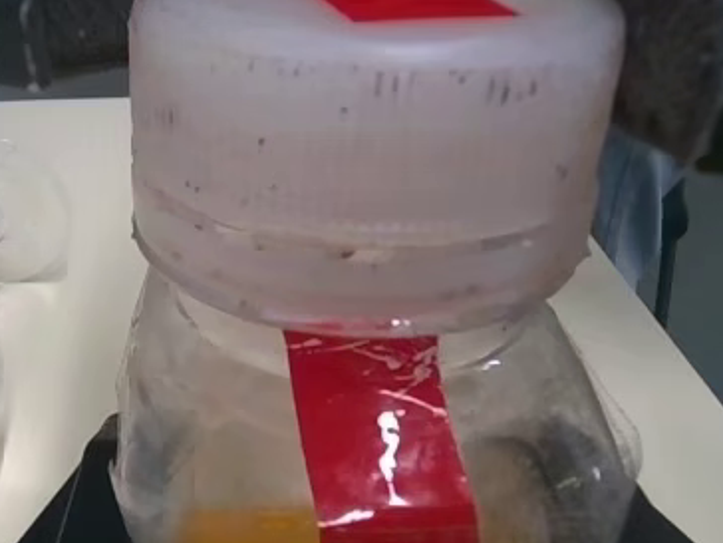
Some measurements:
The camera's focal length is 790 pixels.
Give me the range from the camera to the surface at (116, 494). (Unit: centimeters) 6.6 centimetres
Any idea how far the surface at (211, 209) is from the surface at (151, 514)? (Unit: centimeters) 2.5 centimetres
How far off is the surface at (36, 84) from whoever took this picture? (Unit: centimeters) 6.1 centimetres
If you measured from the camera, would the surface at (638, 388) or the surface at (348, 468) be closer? the surface at (348, 468)
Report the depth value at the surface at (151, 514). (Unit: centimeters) 6.0 centimetres
